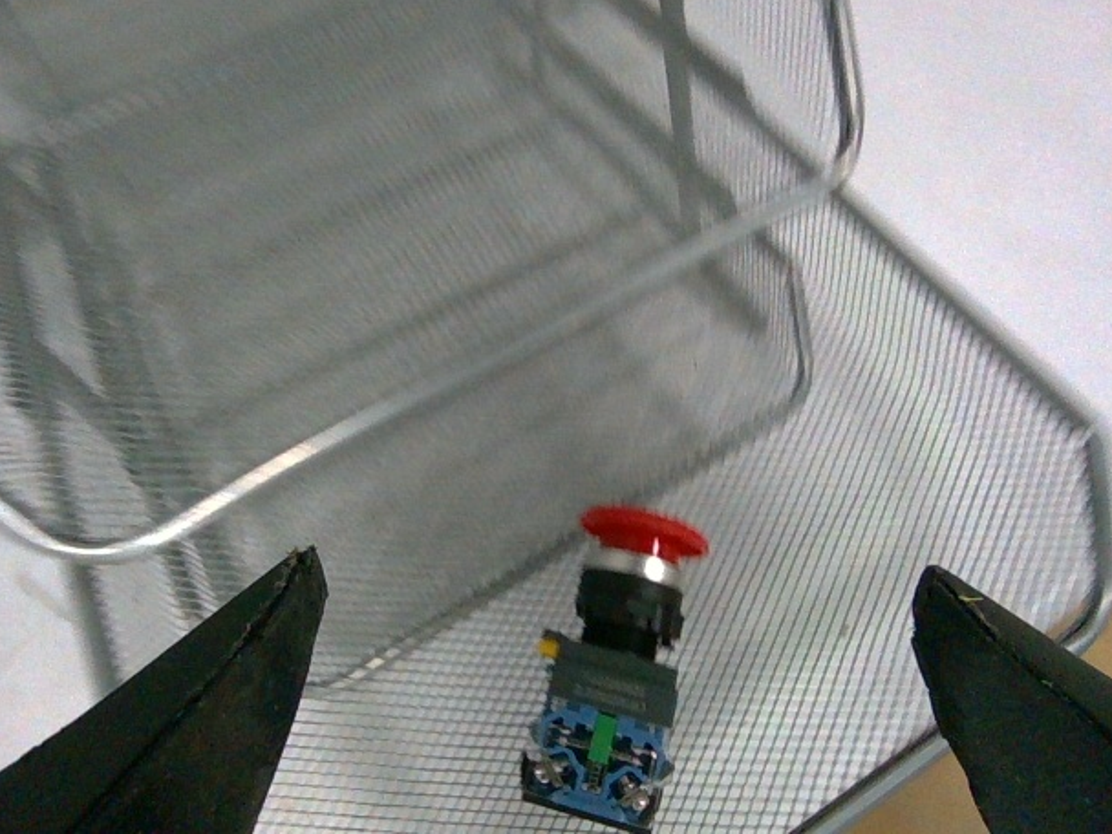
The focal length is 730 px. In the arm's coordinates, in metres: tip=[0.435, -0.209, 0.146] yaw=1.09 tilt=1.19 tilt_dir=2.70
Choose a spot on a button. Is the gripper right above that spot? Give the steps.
Button: at (622, 690)
Where the gripper would land: (598, 761)
Gap right in the image ~ 0.007 m
Gap up in the image ~ 0.017 m
Image right, in the arm's axes = (cos(yaw), sin(yaw)) = (cos(1.09), sin(1.09)) = (0.462, 0.887)
Image up, in the arm's axes = (-sin(yaw), cos(yaw)) = (-0.887, 0.462)
Move = gap right * image right + gap up * image up = 0.007 * (0.462, 0.887) + 0.017 * (-0.887, 0.462) = (-0.012, 0.014) m
New position = tip + move = (0.435, -0.209) + (-0.012, 0.014) = (0.423, -0.195) m
Length of the move = sqrt((-0.012)**2 + 0.014**2) = 0.018 m
Lined up (within 0.02 m)? 0.018 < 0.02, so yes
